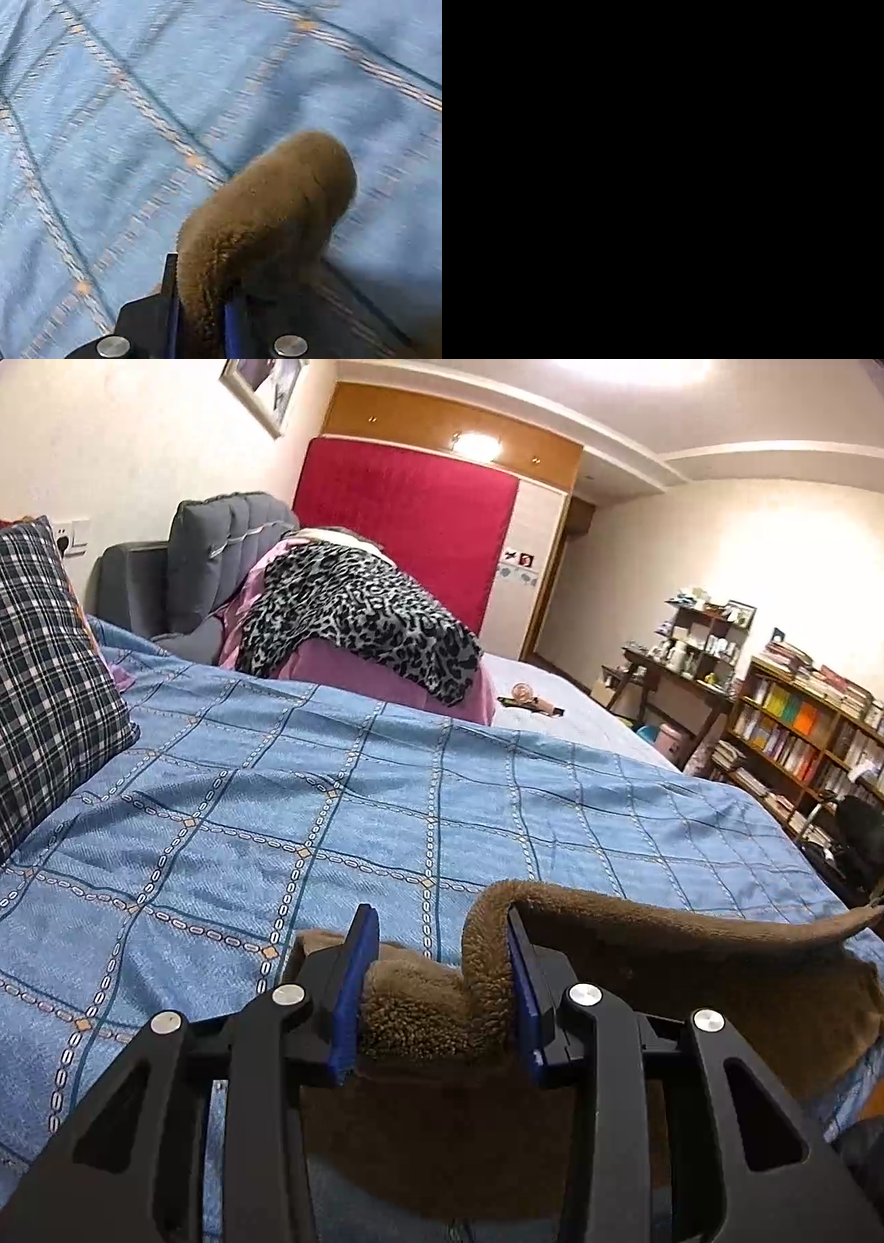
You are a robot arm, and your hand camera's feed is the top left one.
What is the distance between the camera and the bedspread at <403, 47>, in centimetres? 24.7 cm
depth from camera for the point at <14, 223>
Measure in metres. 0.355 m
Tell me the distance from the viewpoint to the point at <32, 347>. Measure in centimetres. 29.7 cm
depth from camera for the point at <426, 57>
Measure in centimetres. 23.6 cm
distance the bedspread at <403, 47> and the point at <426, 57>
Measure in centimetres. 1.8 cm
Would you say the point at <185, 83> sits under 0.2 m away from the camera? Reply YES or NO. NO
